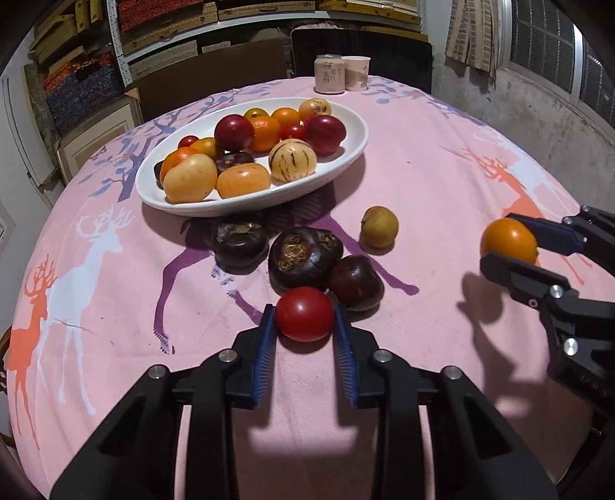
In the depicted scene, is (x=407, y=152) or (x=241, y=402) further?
(x=407, y=152)

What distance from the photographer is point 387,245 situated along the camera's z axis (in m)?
0.157

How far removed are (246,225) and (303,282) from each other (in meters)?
0.059

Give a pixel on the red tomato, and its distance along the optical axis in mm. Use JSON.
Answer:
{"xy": [305, 314], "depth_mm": 109}

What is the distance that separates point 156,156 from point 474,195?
360 millimetres

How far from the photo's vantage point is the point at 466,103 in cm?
106.5

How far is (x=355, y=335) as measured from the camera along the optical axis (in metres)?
0.093

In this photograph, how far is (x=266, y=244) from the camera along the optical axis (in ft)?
0.519

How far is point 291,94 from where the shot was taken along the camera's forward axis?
42.5 cm

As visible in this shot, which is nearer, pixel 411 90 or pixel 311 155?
pixel 311 155

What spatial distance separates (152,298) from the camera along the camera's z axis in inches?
5.72

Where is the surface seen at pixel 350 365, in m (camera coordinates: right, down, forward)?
(0.017, 0.041, 0.078)

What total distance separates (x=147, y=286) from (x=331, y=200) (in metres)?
0.163

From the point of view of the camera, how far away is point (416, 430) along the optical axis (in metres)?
0.044

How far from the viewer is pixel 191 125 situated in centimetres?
27.5

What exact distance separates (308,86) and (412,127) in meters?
0.319

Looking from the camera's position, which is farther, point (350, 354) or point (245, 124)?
point (245, 124)

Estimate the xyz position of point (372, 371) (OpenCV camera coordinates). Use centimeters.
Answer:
(2.4, 4.1, 7.3)

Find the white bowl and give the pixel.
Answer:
[348,152]
